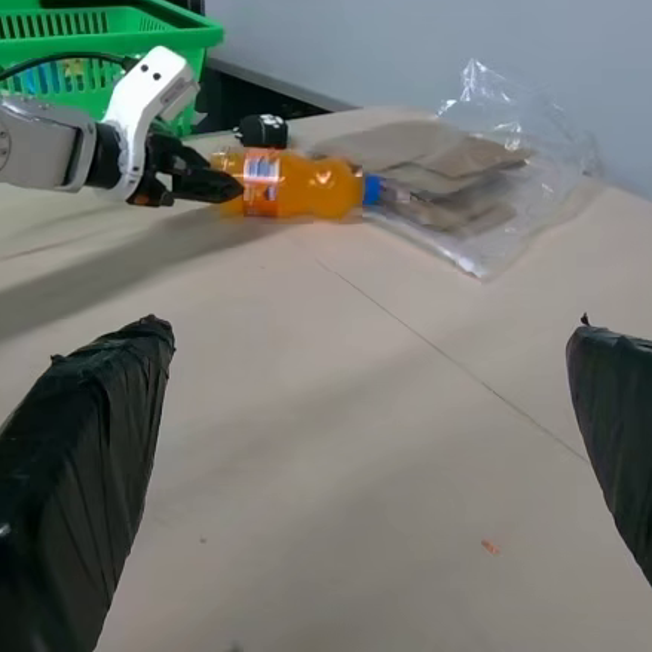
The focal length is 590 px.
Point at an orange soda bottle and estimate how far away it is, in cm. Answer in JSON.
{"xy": [287, 184], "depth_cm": 50.1}
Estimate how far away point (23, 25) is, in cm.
71.9
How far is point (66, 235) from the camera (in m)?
0.488
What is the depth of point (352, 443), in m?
0.309
